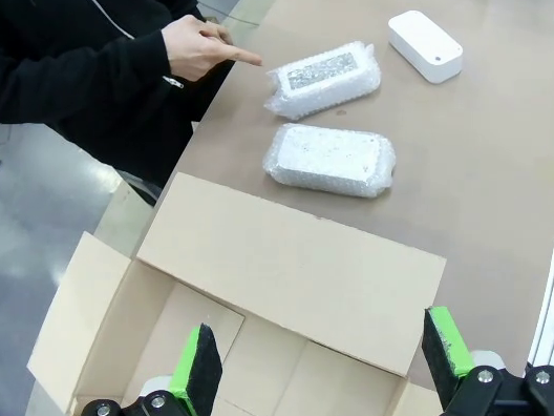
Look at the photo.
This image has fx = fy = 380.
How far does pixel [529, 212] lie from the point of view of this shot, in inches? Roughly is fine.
17 inches.
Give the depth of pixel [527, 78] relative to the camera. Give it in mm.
511 millimeters.
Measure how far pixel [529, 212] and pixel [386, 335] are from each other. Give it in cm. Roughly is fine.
28 centimeters.
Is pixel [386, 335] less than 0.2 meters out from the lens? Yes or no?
No.
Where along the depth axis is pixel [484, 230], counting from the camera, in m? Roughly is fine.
0.45 meters.
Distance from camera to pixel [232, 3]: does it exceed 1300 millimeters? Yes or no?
Yes.
